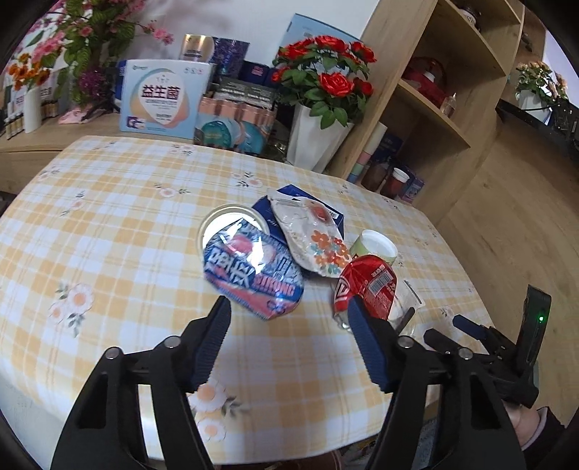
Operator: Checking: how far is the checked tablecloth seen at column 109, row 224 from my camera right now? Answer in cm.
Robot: 24.0
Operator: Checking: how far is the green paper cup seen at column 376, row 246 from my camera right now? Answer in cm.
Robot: 33.3
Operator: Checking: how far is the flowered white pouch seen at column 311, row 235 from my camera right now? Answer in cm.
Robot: 29.8
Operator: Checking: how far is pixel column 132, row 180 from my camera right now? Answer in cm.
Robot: 31.9
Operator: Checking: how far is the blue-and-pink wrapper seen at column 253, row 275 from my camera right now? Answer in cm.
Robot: 24.7
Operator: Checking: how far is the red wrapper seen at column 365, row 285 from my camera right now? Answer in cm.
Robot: 27.9
